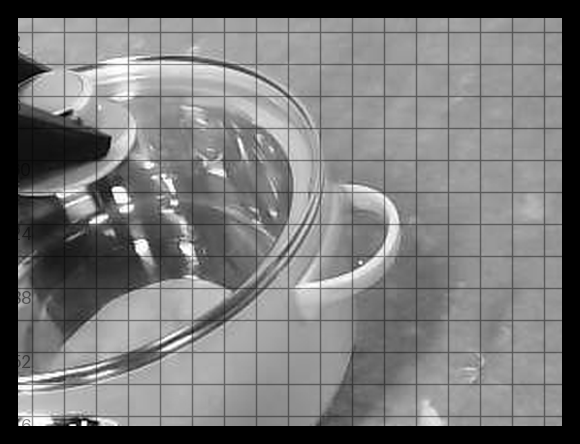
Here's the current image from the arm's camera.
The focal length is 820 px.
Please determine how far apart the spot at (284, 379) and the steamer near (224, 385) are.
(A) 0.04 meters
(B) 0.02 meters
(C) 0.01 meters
A
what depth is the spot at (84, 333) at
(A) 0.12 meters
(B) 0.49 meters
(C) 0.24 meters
B
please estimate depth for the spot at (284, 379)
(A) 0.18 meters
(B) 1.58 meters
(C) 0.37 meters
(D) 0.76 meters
C
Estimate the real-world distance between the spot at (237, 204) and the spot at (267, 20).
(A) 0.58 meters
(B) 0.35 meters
B
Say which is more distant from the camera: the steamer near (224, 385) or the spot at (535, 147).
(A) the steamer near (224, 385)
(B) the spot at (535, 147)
B
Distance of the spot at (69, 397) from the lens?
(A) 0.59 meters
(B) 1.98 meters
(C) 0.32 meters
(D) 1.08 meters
C
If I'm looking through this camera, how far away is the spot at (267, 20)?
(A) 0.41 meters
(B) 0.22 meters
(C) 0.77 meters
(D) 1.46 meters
C
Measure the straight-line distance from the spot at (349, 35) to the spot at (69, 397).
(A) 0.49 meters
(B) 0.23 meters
A
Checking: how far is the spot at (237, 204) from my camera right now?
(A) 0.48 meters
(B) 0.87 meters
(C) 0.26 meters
A
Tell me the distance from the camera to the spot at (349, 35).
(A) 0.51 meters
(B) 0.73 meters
B
